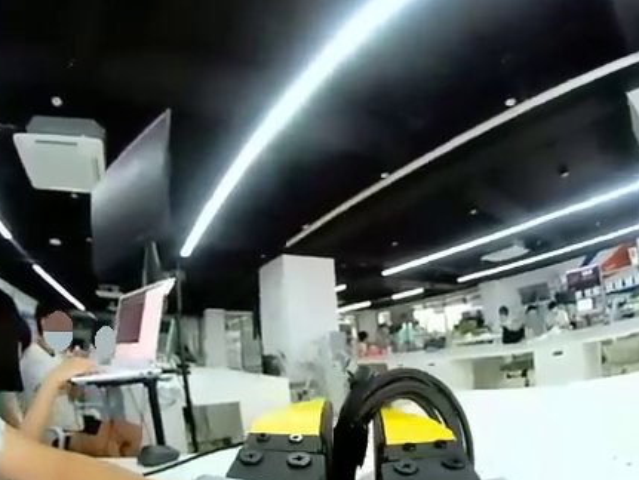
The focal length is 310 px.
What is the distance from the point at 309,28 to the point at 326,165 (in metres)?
1.719

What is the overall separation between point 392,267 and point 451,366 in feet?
9.067

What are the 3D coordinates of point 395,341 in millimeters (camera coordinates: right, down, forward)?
(1154, 1565, 4551)

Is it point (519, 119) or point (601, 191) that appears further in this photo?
point (601, 191)

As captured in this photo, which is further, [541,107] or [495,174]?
[495,174]

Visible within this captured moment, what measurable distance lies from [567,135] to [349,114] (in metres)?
2.377

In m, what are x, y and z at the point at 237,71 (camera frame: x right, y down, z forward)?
(-0.680, -1.354, 2.200)

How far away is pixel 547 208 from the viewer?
3.803 metres

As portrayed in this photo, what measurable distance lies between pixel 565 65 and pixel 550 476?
2.969 m

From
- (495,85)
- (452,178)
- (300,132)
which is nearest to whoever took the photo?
(495,85)

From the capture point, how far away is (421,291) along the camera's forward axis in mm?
4989

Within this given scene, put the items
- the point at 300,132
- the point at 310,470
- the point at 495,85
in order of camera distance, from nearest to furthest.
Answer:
the point at 310,470, the point at 495,85, the point at 300,132

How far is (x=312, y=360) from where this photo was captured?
4519mm

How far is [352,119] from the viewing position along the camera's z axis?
2790mm

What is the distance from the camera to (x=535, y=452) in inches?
13.63

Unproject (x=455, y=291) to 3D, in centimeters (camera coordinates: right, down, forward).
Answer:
(227.6, 83.6, 484.1)

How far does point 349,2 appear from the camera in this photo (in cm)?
164.2

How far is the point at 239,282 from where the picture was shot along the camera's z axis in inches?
236.93

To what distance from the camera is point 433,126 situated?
2799 mm

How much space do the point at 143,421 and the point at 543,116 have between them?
13.275 ft

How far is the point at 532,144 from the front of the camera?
273.5 centimetres

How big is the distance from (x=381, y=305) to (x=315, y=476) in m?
5.361
